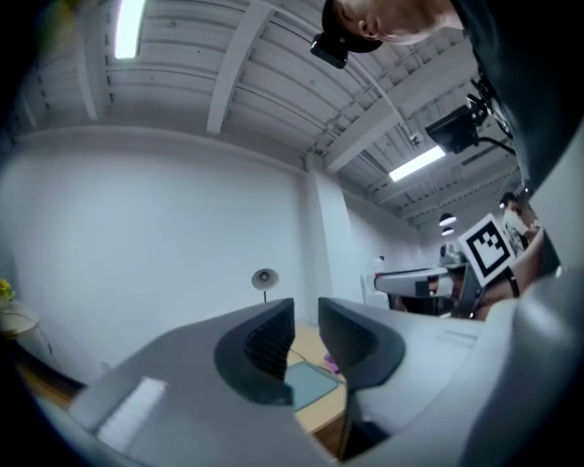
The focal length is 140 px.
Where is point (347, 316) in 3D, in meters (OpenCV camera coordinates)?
(0.032, 0.051, 0.072)

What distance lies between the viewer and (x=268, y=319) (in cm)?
7.5

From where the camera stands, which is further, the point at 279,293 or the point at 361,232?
the point at 361,232

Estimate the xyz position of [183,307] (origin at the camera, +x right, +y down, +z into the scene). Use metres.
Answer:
(-0.771, 0.532, 0.740)

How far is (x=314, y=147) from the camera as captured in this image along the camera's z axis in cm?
177.4

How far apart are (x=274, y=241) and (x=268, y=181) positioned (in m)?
0.696

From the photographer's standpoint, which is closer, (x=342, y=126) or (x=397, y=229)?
(x=342, y=126)

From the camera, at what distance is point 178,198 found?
92.4 centimetres

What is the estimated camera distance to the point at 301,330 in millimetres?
919

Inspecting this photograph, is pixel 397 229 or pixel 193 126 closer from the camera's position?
pixel 193 126

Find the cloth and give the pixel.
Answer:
(330, 366)

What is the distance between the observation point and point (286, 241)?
1357 mm

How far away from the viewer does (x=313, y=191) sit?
1.624 meters

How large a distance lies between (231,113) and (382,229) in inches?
130.61

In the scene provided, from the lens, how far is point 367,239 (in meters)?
2.196

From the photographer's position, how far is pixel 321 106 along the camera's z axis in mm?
1250

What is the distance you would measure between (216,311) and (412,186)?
3.385m

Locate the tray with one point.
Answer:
(309, 383)

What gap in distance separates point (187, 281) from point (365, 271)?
214.8cm
